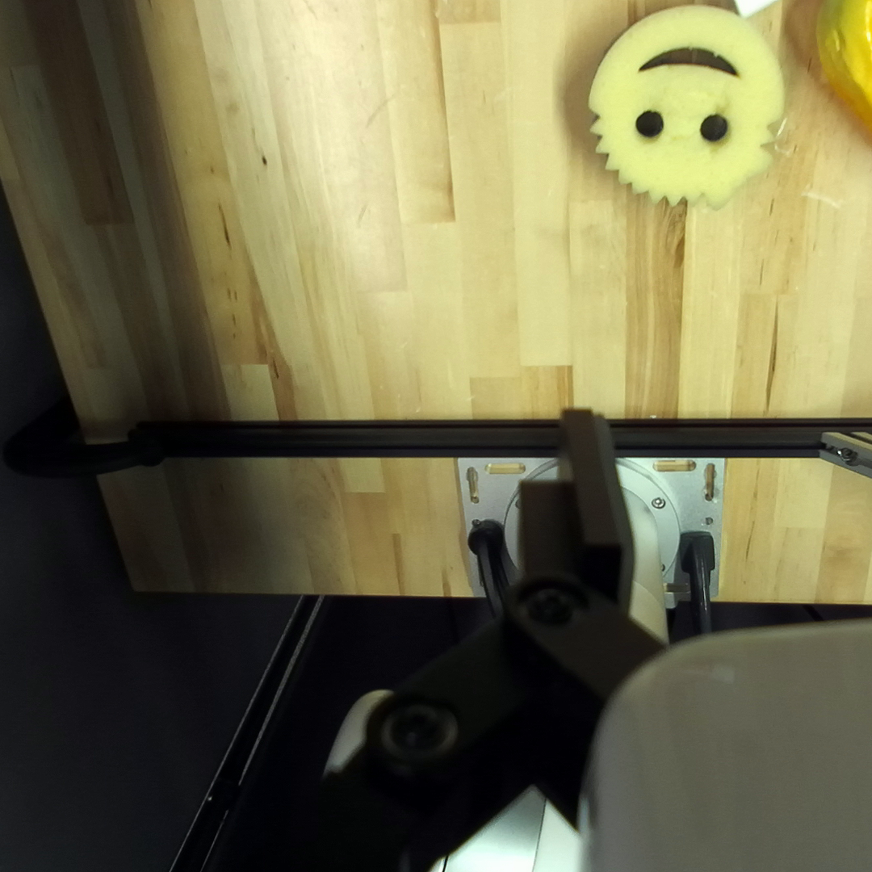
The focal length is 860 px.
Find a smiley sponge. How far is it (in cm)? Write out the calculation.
Position in the image: (686, 101)
Endpoints: (590, 97), (782, 112)
Size in the image = sqrt((782 - 590)^2 + (112 - 97)^2) = 193 px
Real size ≈ 10.1 cm
Depth = focal length * real size / size in the image = 860 * 10.1 / 193 = 45.0 cm
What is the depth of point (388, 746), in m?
0.091
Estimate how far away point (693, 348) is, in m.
0.560
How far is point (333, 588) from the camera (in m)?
0.689
